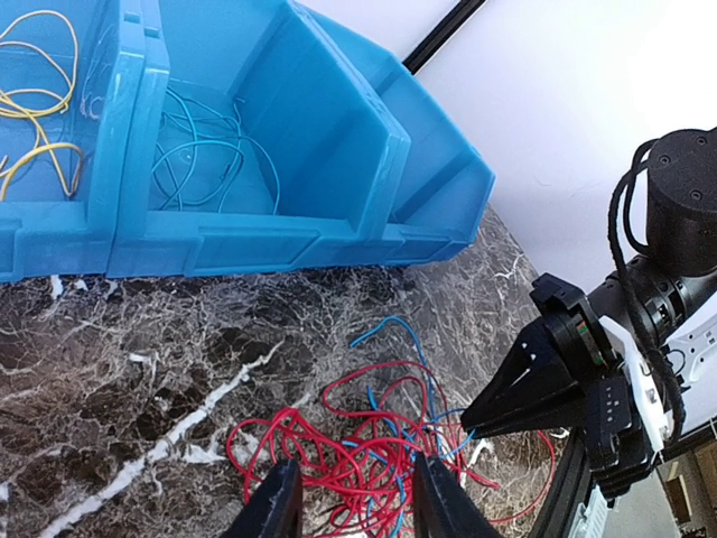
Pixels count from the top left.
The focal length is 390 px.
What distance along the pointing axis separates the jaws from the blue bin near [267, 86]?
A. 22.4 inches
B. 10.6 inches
B
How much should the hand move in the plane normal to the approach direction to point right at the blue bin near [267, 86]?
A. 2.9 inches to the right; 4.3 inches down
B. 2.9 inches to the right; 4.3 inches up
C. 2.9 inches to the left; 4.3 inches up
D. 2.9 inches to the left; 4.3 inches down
C
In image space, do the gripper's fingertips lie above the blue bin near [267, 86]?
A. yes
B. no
B
